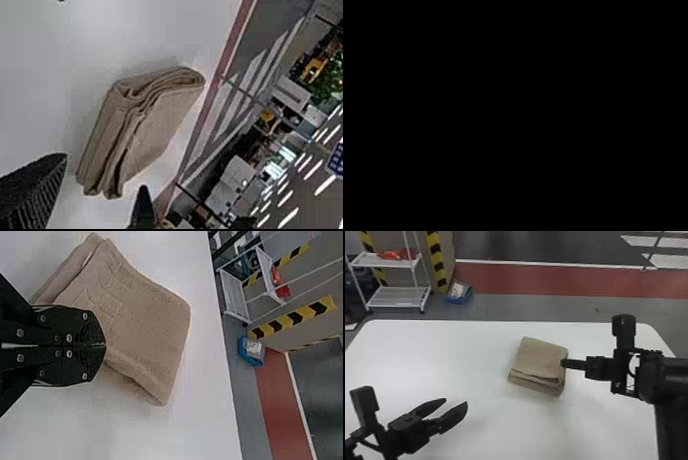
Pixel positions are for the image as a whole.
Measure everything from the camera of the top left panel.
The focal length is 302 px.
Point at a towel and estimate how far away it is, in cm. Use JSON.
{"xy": [136, 125], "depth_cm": 38.4}
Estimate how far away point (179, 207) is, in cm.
637.2
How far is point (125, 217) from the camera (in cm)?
78.4
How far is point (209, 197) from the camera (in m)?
7.68
